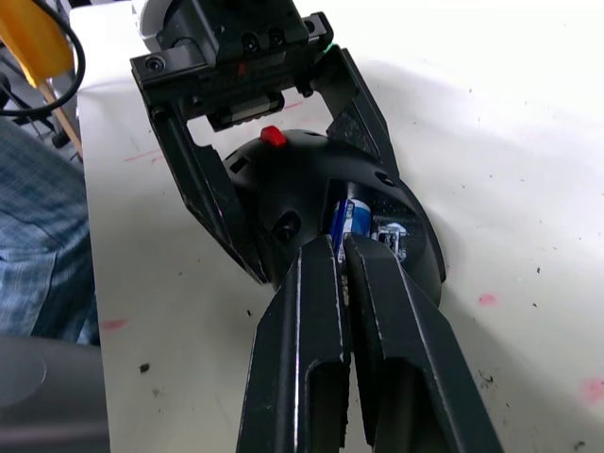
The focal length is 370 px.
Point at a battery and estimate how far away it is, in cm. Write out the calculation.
Pixel: (351, 217)
Endpoints: (330, 230), (369, 230)
Size in pixels = 369 - 330 = 39 px
Real size ≈ 1.3 cm
Distance from the camera = focal length × real size / size in pixels = 370 × 1.3 / 39 = 12.3 cm
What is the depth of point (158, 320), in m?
0.12
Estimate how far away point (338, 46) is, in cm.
14.6
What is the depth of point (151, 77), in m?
0.11
